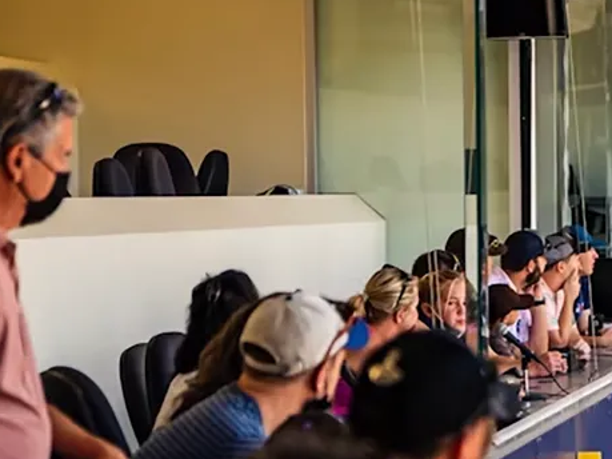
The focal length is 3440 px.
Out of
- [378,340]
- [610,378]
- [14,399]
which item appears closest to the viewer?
[14,399]

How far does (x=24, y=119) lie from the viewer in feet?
14.1

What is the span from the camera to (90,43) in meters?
15.2

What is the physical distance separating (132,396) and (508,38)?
19.4ft

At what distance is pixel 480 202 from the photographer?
23.3 feet

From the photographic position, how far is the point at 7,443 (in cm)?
430

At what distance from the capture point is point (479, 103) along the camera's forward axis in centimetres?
698

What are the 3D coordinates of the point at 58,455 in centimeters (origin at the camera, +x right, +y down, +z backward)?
(-33, 30, -455)

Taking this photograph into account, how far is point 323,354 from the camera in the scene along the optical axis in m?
4.94

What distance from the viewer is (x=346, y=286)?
12225 mm

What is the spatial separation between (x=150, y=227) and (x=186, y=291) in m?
0.38

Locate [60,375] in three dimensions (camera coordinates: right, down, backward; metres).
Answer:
(-0.41, 0.24, -5.73)

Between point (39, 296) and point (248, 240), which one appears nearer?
point (39, 296)

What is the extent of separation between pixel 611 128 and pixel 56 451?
36.3 ft

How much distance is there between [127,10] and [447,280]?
7.12 m

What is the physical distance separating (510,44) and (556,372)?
16.7ft

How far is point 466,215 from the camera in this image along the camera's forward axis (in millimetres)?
7572

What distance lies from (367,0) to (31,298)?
7.60m

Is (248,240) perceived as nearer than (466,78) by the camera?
No

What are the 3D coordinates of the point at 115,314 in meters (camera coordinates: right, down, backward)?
(-0.46, 0.20, -8.31)

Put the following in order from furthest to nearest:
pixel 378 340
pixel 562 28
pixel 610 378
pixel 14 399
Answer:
pixel 562 28 → pixel 610 378 → pixel 378 340 → pixel 14 399

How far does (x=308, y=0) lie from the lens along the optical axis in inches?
582

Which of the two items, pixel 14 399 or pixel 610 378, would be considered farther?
pixel 610 378
